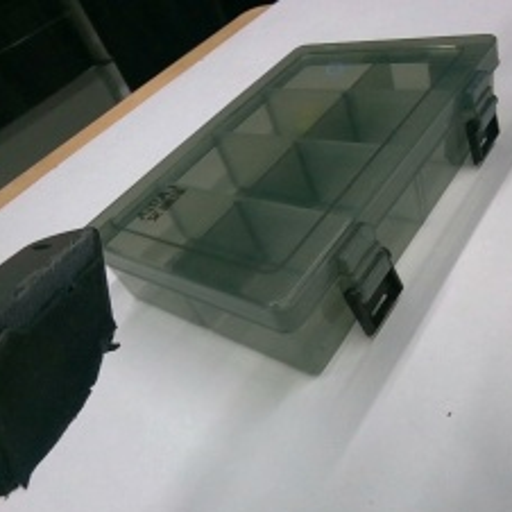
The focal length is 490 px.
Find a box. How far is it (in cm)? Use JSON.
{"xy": [304, 180], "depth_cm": 25.5}
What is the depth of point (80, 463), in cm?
20.0
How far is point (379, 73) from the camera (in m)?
0.282
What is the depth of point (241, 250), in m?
0.191
